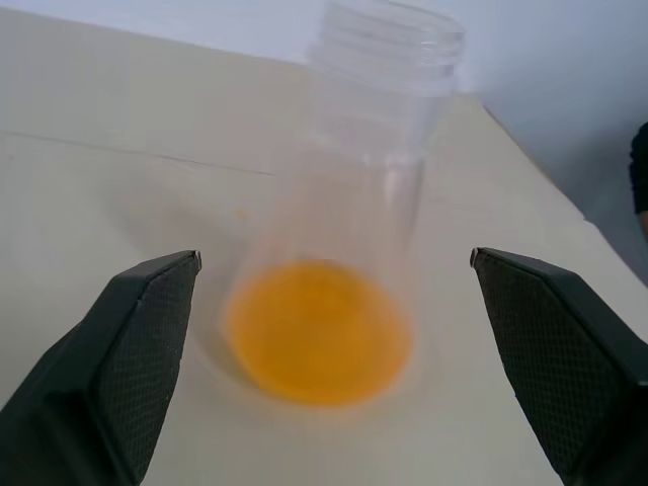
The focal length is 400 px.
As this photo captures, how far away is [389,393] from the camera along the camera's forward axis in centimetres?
19.1

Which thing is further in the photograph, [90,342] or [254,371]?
[254,371]

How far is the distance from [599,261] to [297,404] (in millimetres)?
276

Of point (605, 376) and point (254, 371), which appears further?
point (254, 371)

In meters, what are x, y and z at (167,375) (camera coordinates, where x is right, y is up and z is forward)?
(-0.030, -0.026, 0.079)

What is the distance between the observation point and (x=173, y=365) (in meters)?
0.083

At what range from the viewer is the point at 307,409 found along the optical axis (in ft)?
0.589

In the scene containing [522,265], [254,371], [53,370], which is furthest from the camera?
[254,371]

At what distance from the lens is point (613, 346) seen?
59mm

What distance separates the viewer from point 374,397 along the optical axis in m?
0.189

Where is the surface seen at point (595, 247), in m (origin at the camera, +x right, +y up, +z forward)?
(0.233, -0.004, 0.333)

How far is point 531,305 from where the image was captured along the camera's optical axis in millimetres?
76

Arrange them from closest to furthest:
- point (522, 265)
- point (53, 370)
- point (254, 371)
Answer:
point (53, 370) < point (522, 265) < point (254, 371)

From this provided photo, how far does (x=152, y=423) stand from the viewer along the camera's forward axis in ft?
0.236

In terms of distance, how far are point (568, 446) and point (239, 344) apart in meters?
0.153

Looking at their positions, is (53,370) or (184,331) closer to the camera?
(53,370)

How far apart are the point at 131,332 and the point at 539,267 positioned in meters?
0.075

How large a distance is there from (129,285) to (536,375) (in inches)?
3.03

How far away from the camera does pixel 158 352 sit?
7.4 centimetres

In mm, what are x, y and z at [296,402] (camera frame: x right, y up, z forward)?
(-10, -72, 180)

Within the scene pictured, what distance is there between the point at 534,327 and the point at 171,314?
0.232 ft

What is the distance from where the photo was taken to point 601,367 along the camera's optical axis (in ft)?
0.194
